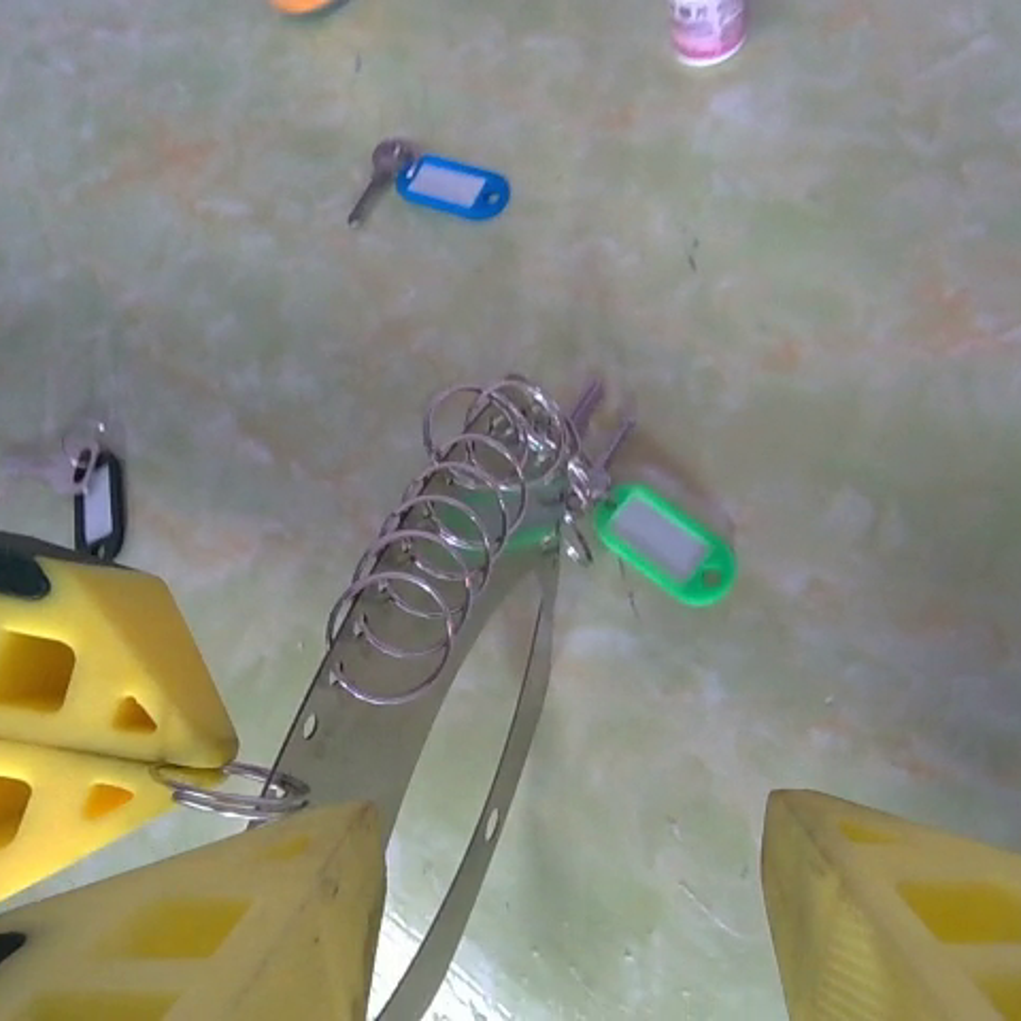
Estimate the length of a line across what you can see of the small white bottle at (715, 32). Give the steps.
True span ≈ 2.7 cm
Opposite edges: (673, 32), (745, 32)
Span in pixels = 745 - 673 = 72 px
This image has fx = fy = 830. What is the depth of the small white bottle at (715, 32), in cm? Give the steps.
Depth = focal length · true span / span in pixels = 830 · 2.7 / 72 = 31.1 cm
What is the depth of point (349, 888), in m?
0.082
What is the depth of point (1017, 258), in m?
0.258
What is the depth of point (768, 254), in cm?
28.2
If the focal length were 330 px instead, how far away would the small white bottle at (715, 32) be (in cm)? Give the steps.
Depth = focal length · true span / span in pixels = 330 · 2.7 / 72 = 12.4 cm
